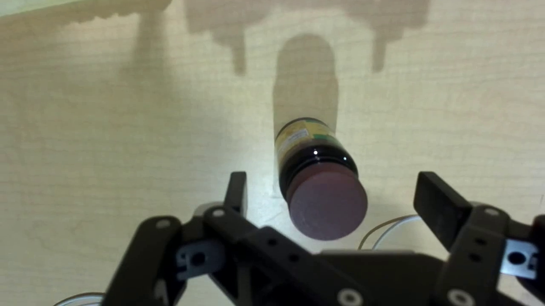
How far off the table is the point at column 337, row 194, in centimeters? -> 9.2 cm
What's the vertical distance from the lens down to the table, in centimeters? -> 22.9 cm
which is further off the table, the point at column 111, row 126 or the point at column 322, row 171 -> the point at column 322, row 171
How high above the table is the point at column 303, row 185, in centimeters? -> 9.1 cm
